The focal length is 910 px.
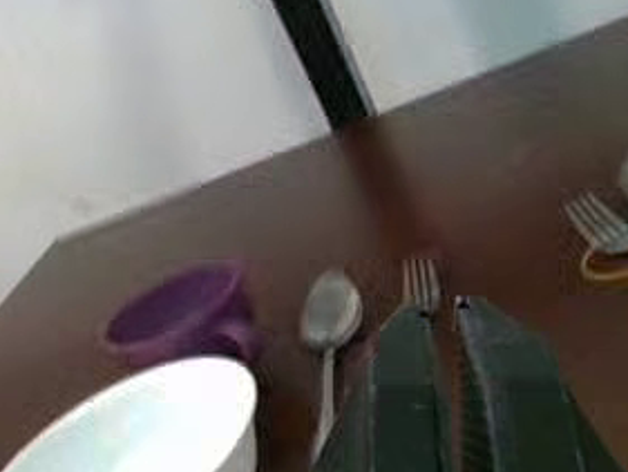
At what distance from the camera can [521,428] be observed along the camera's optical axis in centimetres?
7.8

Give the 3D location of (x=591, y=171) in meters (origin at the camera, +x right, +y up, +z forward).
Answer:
(0.180, 0.042, 0.580)

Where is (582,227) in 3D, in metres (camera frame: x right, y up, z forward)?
(0.154, 0.005, 0.515)

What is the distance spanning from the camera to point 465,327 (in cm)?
9.4

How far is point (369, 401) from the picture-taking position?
83 mm

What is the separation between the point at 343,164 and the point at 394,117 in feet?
0.314

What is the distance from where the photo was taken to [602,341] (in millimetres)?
415

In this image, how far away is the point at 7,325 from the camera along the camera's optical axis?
837 mm

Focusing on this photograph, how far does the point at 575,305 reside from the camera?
45.0cm

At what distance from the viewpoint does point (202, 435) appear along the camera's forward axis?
1.530ft

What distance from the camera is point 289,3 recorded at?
1052mm

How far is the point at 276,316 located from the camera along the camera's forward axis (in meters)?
0.600

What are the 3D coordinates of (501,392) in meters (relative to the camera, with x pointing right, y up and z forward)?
(0.017, -0.014, 0.082)
